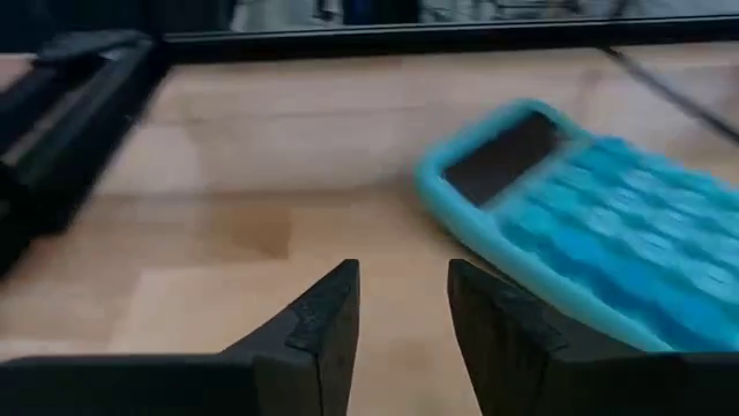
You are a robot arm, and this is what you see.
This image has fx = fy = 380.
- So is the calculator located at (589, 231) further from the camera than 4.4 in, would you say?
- yes
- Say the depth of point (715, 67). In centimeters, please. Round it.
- about 32 cm
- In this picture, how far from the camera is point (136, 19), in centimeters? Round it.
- about 32 cm
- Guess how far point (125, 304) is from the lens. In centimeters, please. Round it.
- about 15 cm
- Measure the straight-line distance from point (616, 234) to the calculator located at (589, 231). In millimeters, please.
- about 10 mm
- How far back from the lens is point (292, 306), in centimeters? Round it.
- about 7 cm
